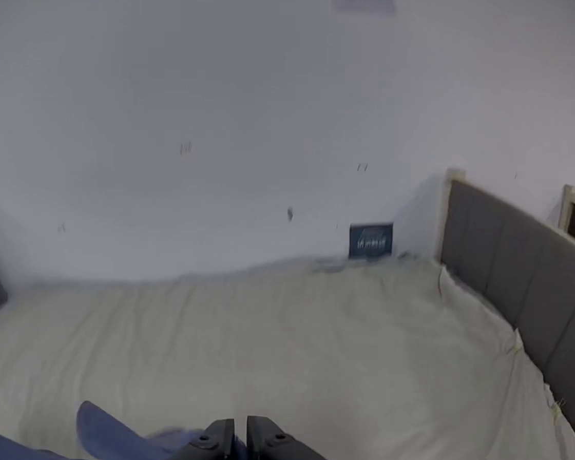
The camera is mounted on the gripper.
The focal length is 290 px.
[request] Who is nearer to the camera, the surface at (x=118, y=279) or the surface at (x=64, y=141)?
[reply] Of the surface at (x=118, y=279) and the surface at (x=64, y=141), the lower depth value goes to the surface at (x=64, y=141).
[request] Say the depth of the surface at (x=10, y=185). A rough figure will do.
[reply] The distance between the lens and the surface at (x=10, y=185) is 92 cm.
[request] What distance separates the surface at (x=234, y=137) from the camera? A rough figure will do.
[reply] Measured from the camera, the surface at (x=234, y=137) is 97 cm away.
[request] Let me know the depth of the surface at (x=113, y=129). A rough figure will do.
[reply] The image puts the surface at (x=113, y=129) at a depth of 92 cm.
[request] Need depth of the surface at (x=140, y=96) from the camera. A rough figure will do.
[reply] Along the camera's viewing axis, the surface at (x=140, y=96) is 89 cm out.
[request] Report the point-to-point distance between the surface at (x=10, y=185) and the surface at (x=140, y=96). A rough figure will do.
[reply] In the real scene, the surface at (x=10, y=185) and the surface at (x=140, y=96) are separated by 76 cm, point to point.
[request] In three-dimensional space, how far apart are the surface at (x=113, y=129) and the surface at (x=118, y=279)? A rough figure will do.
[reply] The distance from the surface at (x=113, y=129) to the surface at (x=118, y=279) is 63 cm.
[request] What's the camera depth reading for the surface at (x=285, y=312)? A rough figure will do.
[reply] The surface at (x=285, y=312) sits 81 cm from the camera.
